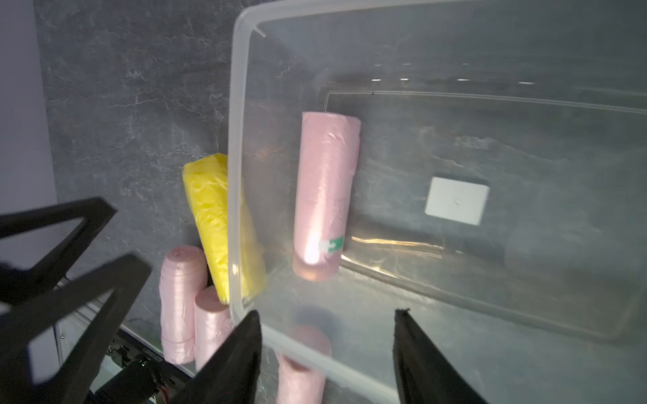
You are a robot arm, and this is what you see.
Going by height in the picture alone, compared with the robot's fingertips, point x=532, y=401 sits lower.
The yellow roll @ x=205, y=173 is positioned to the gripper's left.
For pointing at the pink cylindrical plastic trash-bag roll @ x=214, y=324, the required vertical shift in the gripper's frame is down.
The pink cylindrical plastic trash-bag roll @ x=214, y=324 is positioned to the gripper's left.
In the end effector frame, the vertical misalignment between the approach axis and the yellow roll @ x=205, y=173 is 0.013 m up.
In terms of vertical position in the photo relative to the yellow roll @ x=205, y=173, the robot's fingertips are further down.
